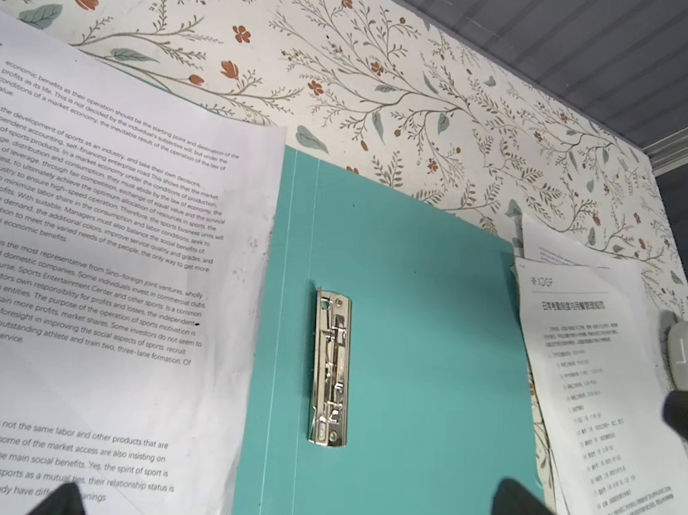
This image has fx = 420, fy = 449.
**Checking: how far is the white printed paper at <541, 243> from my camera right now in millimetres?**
The white printed paper at <541, 243> appears at a camera distance of 460 millimeters.

